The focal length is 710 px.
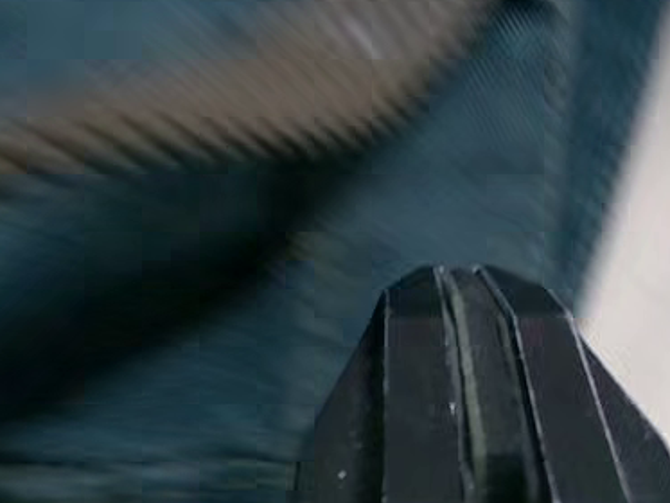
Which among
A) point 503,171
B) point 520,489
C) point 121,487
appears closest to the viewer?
point 520,489

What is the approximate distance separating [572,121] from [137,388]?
0.09 m

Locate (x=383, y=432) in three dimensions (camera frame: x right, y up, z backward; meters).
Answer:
(0.004, -0.016, -0.062)

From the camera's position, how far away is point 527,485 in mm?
57

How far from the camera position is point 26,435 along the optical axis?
0.296 feet

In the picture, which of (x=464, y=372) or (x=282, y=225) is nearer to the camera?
(x=464, y=372)

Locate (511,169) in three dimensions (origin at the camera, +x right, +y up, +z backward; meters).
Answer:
(0.030, 0.014, -0.121)

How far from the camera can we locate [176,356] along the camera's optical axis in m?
0.10

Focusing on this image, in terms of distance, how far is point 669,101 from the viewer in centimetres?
15.5

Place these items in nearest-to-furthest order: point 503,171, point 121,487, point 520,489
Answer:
point 520,489
point 121,487
point 503,171

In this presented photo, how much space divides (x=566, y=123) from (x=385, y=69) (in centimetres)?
3.9

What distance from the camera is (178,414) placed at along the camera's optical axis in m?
0.09

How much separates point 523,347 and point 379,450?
18mm

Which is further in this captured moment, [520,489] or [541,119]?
[541,119]

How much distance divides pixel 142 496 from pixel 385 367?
4.1 centimetres

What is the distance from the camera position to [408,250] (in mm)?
109

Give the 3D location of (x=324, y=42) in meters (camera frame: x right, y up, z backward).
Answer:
(-0.002, 0.035, -0.119)

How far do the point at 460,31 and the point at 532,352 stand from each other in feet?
0.25

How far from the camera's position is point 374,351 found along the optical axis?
0.07m

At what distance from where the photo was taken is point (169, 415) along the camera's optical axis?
9.3 centimetres

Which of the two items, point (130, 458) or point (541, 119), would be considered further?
point (541, 119)

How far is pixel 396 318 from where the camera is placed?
72 mm
